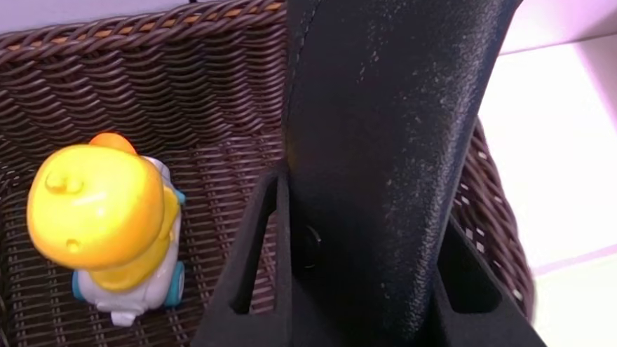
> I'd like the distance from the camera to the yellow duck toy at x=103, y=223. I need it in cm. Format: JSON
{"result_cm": 16.4}
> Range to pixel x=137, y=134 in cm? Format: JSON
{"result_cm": 27.8}
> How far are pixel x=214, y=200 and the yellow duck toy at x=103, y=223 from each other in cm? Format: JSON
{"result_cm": 12.7}
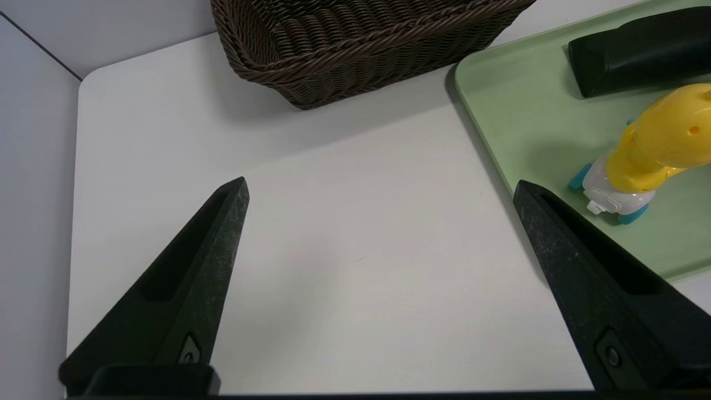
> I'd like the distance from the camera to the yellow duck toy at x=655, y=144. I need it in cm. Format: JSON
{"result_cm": 23.4}
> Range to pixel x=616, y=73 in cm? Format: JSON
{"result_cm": 32.7}
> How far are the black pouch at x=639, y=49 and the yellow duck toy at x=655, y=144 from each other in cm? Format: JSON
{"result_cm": 15.2}
